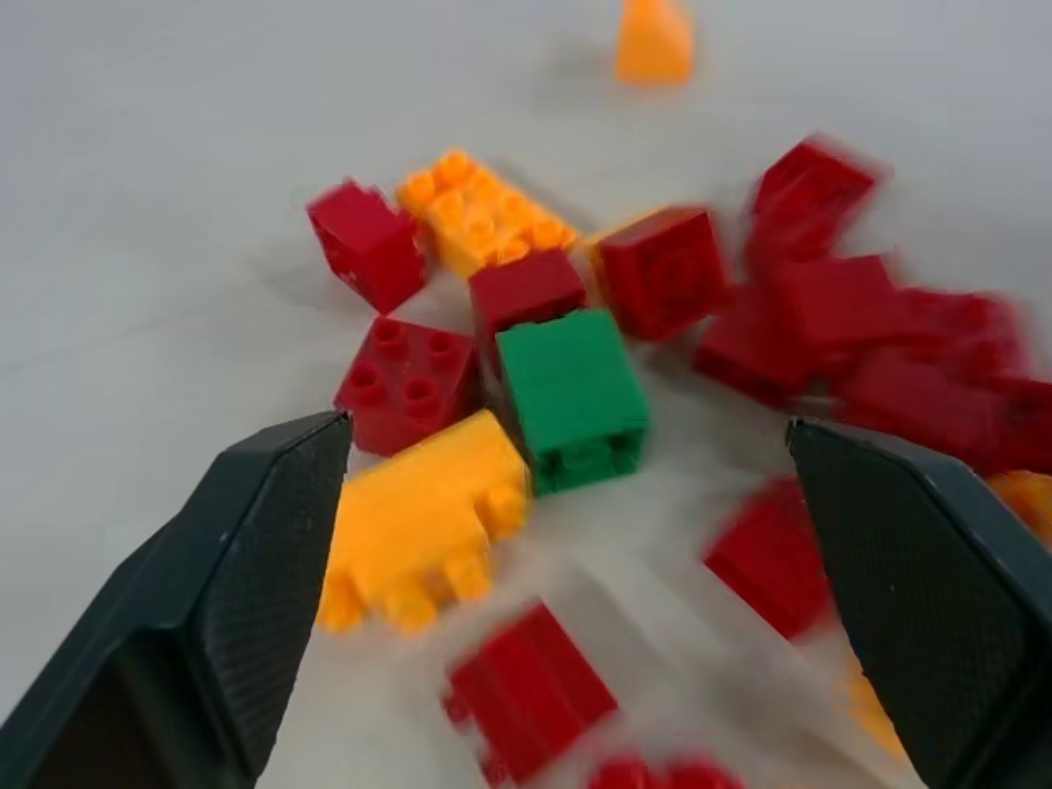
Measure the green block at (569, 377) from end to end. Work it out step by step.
True size ≈ 4.6 cm
Opposite edges: (552, 322), (601, 478)
Size in the image = sqrt((601 - 552)^2 + (478 - 322)^2) = 164 px
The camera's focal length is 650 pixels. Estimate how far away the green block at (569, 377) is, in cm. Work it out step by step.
Distance = focal length * true size / size in the image = 650 * 4.6 / 164 = 18.2 cm
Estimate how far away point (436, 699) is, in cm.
14.7
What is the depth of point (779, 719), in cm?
14.2
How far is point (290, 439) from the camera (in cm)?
8.0
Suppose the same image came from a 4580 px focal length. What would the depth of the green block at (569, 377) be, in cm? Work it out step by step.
Distance = focal length * true size / size in the image = 4580 * 4.6 / 164 = 128.5 cm
